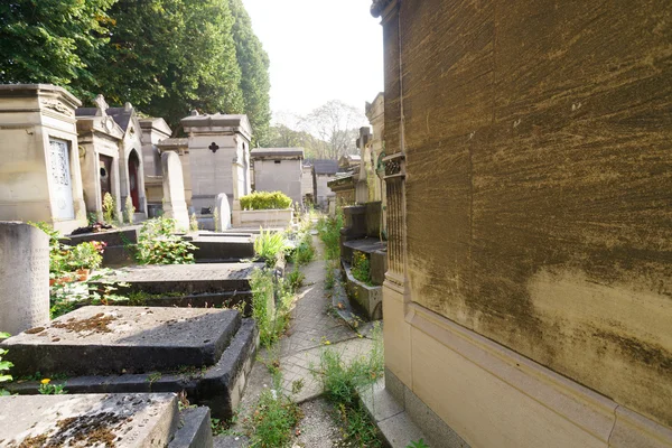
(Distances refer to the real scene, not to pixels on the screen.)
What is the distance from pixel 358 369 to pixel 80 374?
7.81 ft

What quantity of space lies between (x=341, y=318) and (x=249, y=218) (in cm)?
777

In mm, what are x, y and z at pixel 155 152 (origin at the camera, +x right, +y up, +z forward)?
(-10954, 4307, 19359)

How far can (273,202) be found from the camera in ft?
38.9

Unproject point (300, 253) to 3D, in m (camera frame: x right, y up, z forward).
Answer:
(-0.93, -0.78, 8.45)

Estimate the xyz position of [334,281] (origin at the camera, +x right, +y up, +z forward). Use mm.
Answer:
(-33, -1142, 6328)

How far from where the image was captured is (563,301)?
1.32 meters

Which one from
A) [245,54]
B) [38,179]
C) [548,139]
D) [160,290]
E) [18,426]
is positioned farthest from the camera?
[245,54]

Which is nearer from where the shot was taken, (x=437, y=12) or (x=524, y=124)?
(x=524, y=124)

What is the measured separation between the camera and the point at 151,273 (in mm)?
4539

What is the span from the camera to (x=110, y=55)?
56.6ft

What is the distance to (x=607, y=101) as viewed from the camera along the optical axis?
1.12 m

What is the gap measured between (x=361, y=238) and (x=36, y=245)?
5248 millimetres

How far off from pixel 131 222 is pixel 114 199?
3277 mm

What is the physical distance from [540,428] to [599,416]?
28cm

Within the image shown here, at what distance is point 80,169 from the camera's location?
410 inches

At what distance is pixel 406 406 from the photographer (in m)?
2.44

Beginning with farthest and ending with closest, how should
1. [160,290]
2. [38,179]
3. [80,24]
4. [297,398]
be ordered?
[80,24] → [38,179] → [160,290] → [297,398]

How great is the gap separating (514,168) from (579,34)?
0.55 metres

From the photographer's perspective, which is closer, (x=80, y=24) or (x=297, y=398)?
(x=297, y=398)

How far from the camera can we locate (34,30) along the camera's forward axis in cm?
1123

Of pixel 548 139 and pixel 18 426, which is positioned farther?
pixel 18 426

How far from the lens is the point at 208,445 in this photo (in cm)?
198
